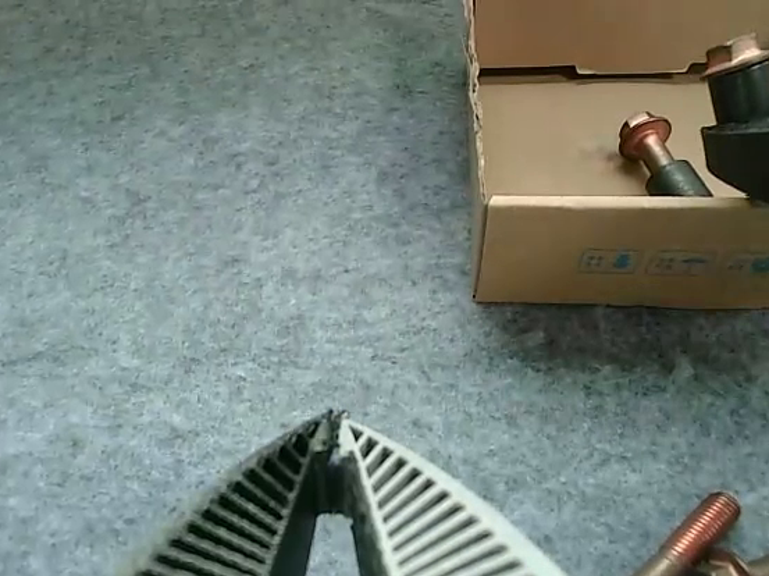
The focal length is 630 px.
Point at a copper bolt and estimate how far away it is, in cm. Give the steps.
Pixel: (644, 132)
Edge pixels: (646, 113), (646, 169)
Size in pixels = 169 - 113 = 56 px
True size ≈ 2.2 cm
Distance = focal length · true size / size in pixels = 630 · 2.2 / 56 = 24.8 cm
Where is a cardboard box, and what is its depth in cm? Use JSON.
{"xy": [570, 230], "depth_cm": 19.3}
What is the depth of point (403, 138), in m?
0.284
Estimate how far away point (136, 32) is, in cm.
34.7
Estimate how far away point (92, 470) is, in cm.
20.7
